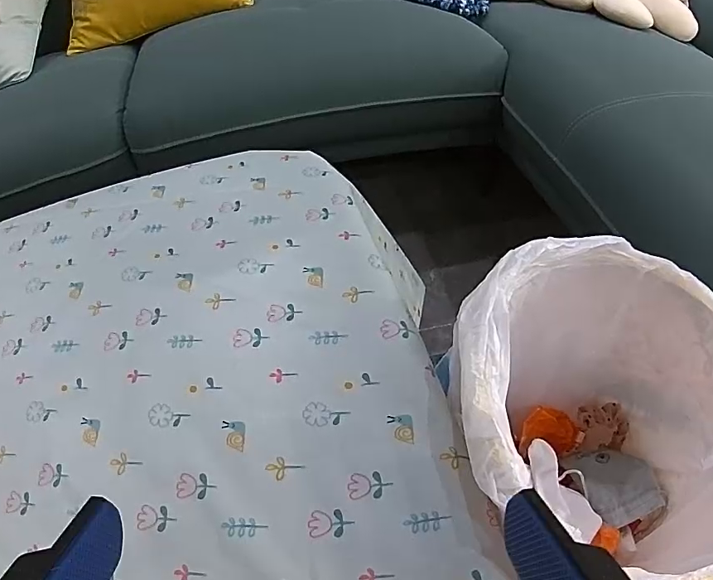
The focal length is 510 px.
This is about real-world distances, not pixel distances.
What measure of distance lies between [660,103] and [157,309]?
2.579 ft

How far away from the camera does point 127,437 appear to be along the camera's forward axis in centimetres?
28.2

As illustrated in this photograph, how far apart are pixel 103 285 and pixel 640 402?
48.0 cm

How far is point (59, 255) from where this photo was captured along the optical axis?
15.86 inches

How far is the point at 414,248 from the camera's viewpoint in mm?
1054

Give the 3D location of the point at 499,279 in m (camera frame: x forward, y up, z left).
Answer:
(0.312, 0.008, -0.090)

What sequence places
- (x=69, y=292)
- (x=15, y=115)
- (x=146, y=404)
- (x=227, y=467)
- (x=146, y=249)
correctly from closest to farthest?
(x=227, y=467), (x=146, y=404), (x=69, y=292), (x=146, y=249), (x=15, y=115)

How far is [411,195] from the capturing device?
1171mm

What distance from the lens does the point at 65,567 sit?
0.070m

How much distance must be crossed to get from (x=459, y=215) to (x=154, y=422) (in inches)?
37.14

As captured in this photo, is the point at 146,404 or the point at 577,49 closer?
the point at 146,404

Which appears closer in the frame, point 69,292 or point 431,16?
point 69,292

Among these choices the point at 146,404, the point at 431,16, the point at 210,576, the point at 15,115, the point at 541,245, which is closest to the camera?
the point at 210,576

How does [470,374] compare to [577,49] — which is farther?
[577,49]

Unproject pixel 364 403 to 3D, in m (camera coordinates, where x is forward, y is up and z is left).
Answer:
(0.300, -0.067, -0.005)

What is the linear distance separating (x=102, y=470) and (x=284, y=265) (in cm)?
19.6

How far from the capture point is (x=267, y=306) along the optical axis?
0.354 meters

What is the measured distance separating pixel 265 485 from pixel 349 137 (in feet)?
2.443

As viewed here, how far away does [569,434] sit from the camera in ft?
1.437

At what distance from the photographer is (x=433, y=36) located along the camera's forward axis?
2.859 ft

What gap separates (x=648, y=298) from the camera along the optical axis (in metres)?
0.363

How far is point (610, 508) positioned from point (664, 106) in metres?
0.632

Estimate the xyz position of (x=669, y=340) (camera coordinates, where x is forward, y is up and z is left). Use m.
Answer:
(0.368, -0.034, -0.263)
